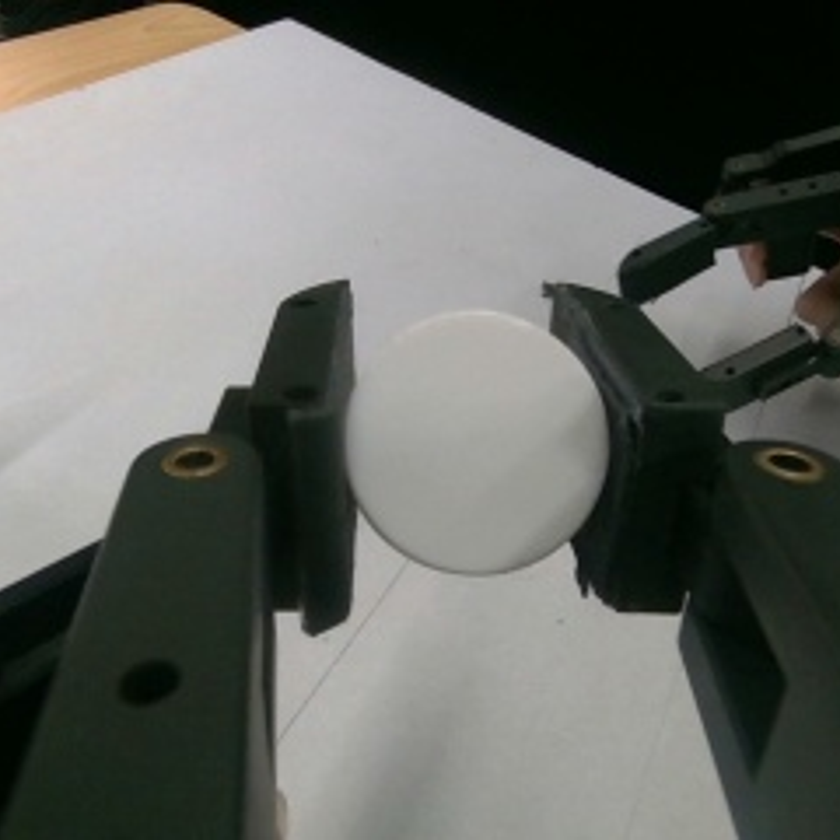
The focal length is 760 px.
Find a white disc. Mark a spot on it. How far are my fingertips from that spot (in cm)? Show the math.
Where the fingertips would meet: at (432, 387), depth: about 10.8 cm
White disc: at (477, 439), depth: about 9.3 cm
Ahead = object depth - fingertip depth = 9.3 - 10.8 = -1.5 cm
Right of the fingertips: about 0.5 cm
Down from the fingertips: about 0.7 cm
Straight-line distance = sqrt(ahead^2 + right^2 + down^2) = sqrt((-1.5)^2 + 0.5^2 + 0.7^2) = 1.7 cm
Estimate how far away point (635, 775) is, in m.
0.217
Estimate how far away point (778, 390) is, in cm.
26.3
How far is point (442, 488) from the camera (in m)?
0.092
